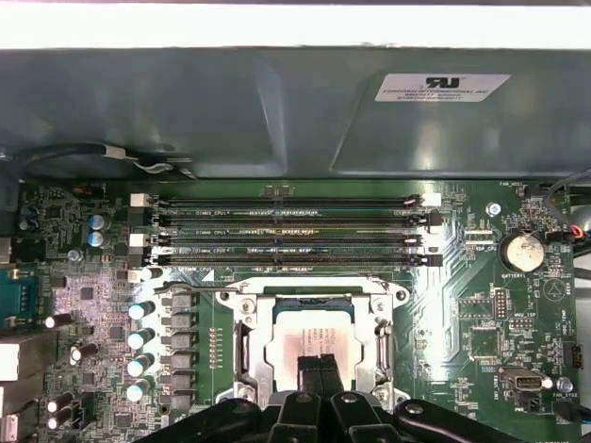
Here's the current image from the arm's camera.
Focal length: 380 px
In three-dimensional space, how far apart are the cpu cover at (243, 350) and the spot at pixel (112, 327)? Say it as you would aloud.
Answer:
Seven centimetres.
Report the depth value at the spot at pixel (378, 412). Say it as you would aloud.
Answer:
Eleven centimetres.
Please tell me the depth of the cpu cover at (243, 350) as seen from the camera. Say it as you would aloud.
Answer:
Nineteen centimetres.
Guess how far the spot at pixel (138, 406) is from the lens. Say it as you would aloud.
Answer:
Twenty centimetres.
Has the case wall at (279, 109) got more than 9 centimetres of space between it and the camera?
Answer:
Yep.
